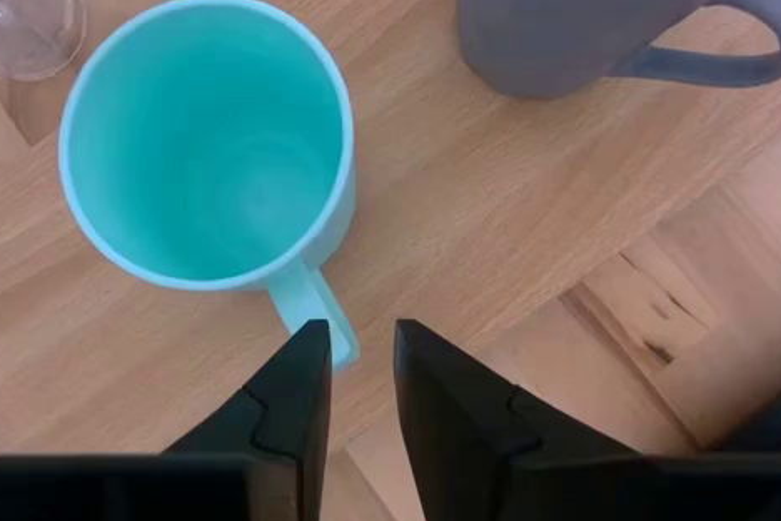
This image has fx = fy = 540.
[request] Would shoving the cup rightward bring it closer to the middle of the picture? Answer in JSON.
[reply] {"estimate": "no"}
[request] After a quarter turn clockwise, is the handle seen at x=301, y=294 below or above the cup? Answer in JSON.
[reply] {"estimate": "above"}
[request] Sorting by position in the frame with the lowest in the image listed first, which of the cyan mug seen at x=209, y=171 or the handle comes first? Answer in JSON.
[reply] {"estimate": "the handle"}
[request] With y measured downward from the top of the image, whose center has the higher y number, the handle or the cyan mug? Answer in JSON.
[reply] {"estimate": "the handle"}
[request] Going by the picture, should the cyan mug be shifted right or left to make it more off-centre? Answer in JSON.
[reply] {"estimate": "left"}
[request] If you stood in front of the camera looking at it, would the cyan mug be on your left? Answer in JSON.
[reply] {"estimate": "no"}
